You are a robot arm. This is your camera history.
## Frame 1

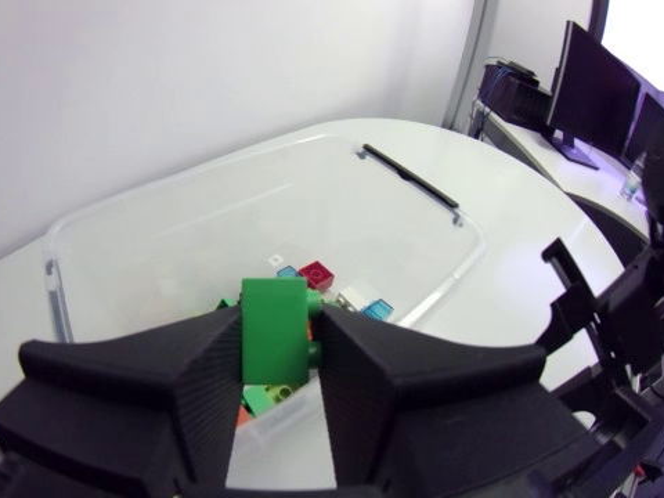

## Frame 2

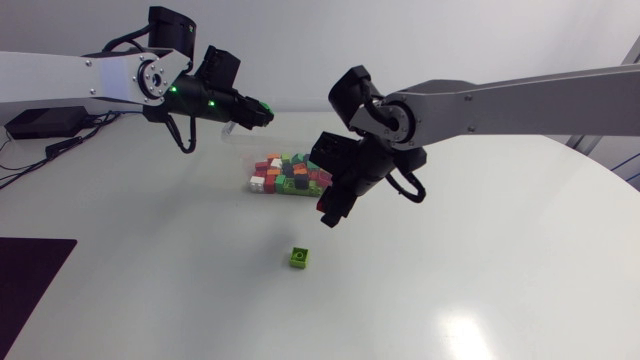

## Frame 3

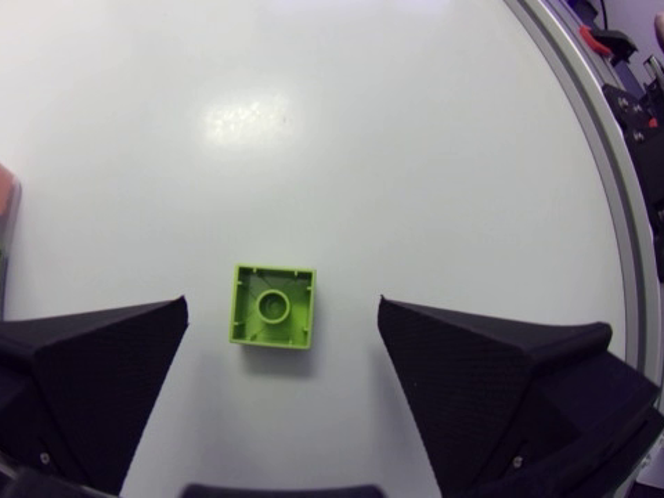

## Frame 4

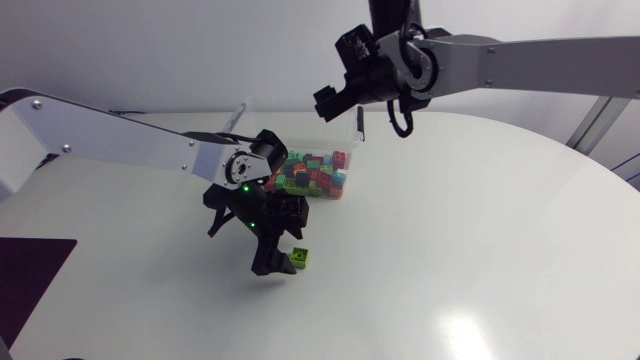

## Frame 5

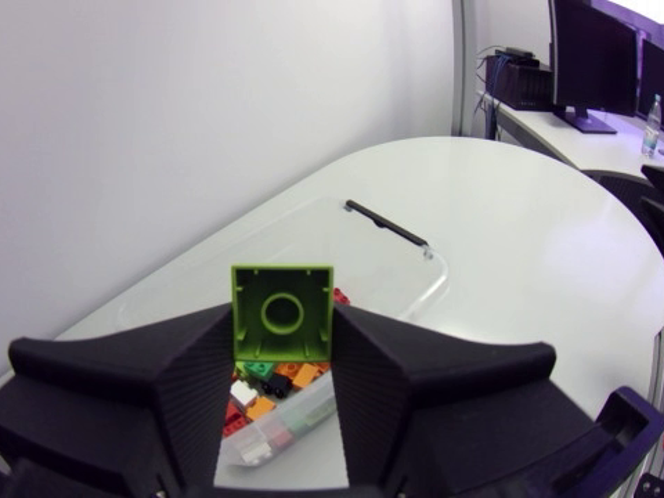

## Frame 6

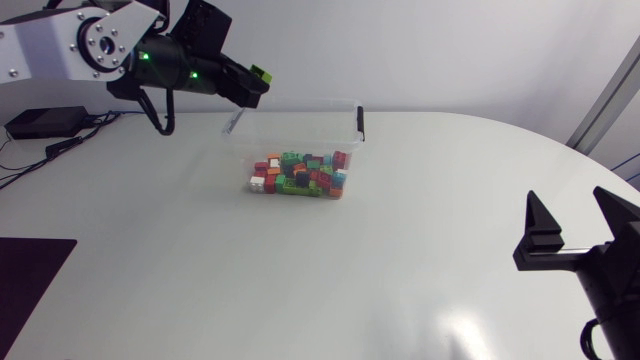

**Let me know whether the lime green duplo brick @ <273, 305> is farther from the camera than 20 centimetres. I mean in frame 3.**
No

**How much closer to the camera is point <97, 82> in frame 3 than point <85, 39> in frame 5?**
12.8 centimetres

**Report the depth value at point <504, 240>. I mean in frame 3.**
16.1 centimetres

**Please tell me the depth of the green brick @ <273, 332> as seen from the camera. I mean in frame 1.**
9.6 centimetres

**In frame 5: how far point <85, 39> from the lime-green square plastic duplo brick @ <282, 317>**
50.6 centimetres

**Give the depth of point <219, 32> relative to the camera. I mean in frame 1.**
40.4 centimetres

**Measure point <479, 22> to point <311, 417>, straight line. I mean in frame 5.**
232.1 centimetres

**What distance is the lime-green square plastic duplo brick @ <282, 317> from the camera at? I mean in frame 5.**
10.9 centimetres

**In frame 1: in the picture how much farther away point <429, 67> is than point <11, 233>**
74.1 centimetres

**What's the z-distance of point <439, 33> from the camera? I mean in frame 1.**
95.5 centimetres

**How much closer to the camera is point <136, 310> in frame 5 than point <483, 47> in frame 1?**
43.5 centimetres

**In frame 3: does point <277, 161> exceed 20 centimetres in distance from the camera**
No

